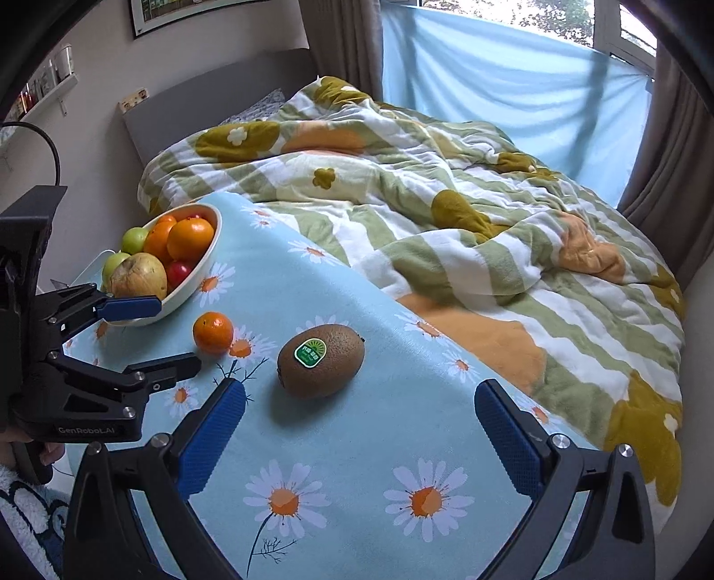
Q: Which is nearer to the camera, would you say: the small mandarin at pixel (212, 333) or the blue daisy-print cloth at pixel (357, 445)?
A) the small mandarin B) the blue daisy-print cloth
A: B
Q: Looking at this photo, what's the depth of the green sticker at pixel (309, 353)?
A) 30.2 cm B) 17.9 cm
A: B
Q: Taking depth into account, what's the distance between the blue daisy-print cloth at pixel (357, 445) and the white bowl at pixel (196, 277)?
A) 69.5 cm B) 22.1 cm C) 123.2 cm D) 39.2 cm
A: B
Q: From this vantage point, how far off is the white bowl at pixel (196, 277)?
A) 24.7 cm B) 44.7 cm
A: A
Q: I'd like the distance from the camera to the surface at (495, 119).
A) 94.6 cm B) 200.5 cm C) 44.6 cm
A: A
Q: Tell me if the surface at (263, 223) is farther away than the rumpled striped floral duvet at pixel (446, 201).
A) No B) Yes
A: A
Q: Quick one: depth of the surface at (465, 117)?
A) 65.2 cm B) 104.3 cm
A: B
